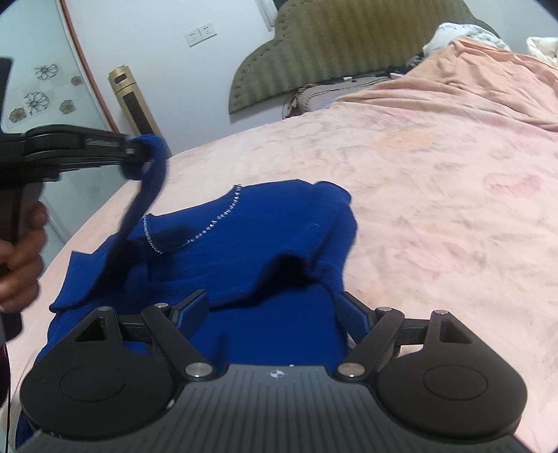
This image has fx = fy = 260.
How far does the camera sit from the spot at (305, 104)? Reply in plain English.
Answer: The spot at (305, 104) sits about 40.7 inches away.
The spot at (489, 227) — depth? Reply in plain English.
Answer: It's about 6.7 inches away.
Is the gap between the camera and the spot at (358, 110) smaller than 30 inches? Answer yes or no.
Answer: yes
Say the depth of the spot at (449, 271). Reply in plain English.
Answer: 6.4 inches, roughly.
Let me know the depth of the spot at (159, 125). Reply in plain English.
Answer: Maybe 55.1 inches.
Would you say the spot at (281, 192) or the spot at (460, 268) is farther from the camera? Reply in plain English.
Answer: The spot at (281, 192), by depth.
